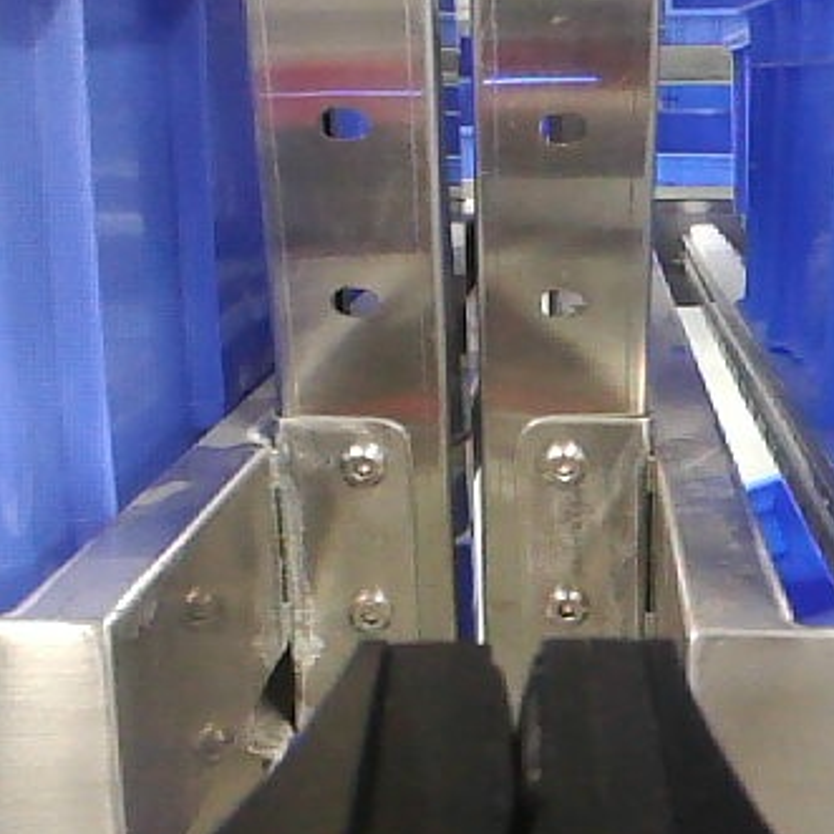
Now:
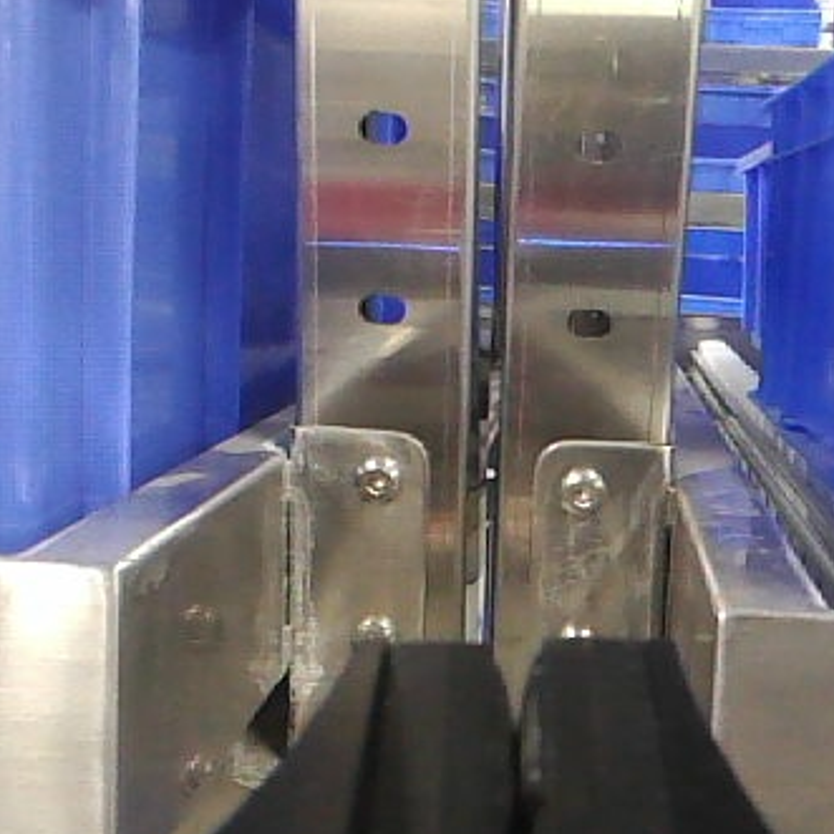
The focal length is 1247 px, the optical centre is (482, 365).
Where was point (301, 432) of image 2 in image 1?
[283, 422]
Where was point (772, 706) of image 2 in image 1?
[743, 716]
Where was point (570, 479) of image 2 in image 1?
[551, 454]
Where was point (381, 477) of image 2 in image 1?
[366, 462]
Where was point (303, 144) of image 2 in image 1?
[264, 145]
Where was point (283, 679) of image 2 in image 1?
[285, 653]
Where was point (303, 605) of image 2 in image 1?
[299, 584]
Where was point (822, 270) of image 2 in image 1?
[800, 194]
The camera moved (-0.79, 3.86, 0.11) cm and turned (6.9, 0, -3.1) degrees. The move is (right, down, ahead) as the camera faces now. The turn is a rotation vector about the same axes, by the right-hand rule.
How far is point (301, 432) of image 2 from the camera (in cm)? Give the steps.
Same point in image 1: (283, 422)
Lens distortion: small
Corrected for the turn = (283, 422) rotated by (-6.9, 0, 3.1) degrees = (274, 563)
Shift in y = 563 - 432 = 131 px
Pixels from centre = 563 - 365 = 198 px
Depth = (focal length × move down - pixels from centre × move ahead) / shift = (1247 × 3.86 - 198 × 0.11) / 131 = (4813.42 - 21.78) / 131 = 4791.64 / 131 = 36.6 cm
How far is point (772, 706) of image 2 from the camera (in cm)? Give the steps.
Same point in image 1: (743, 716)
Lens distortion: small
Corrected for the turn = (743, 716) rotated by (-6.9, 0, 3.1) degrees = (730, 899)
Shift in y = 899 - 706 = 193 px
Pixels from centre = 899 - 365 = 534 px
Depth = (focal length × move down - pixels from centre × move ahead) / shift = (1247 × 3.86 - 534 × 0.11) / 193 = (4813.42 - 58.74) / 193 = 4754.68 / 193 = 24.6 cm
